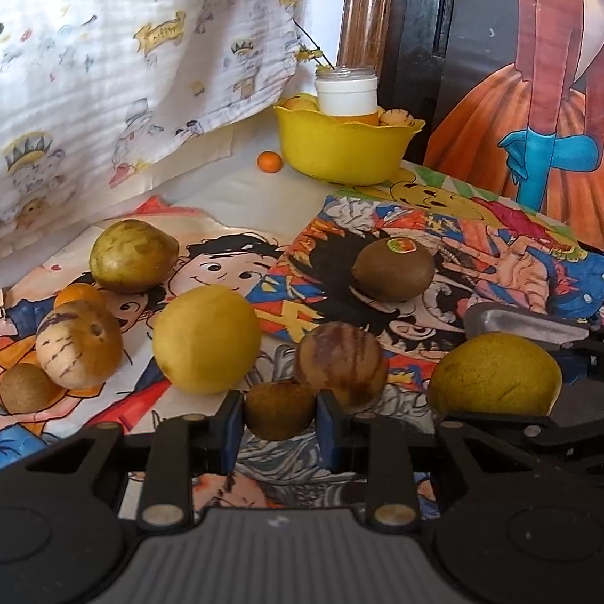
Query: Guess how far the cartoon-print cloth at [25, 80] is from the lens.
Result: 5.9 inches
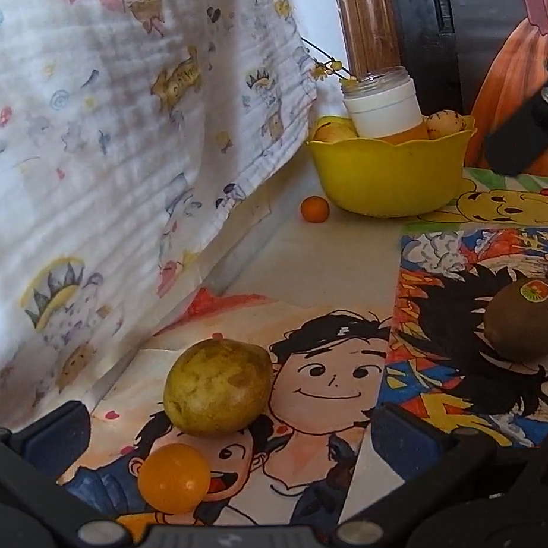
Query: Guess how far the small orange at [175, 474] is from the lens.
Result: 7.5 inches
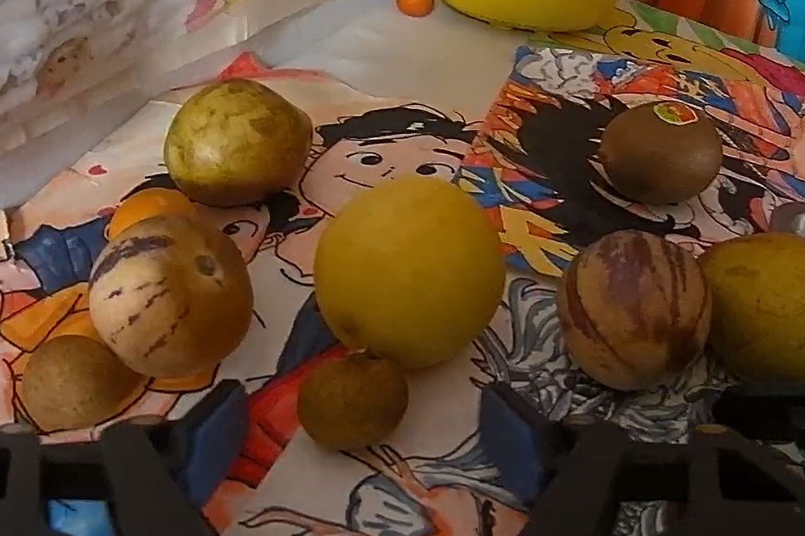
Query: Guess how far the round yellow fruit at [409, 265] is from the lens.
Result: 6.3 inches
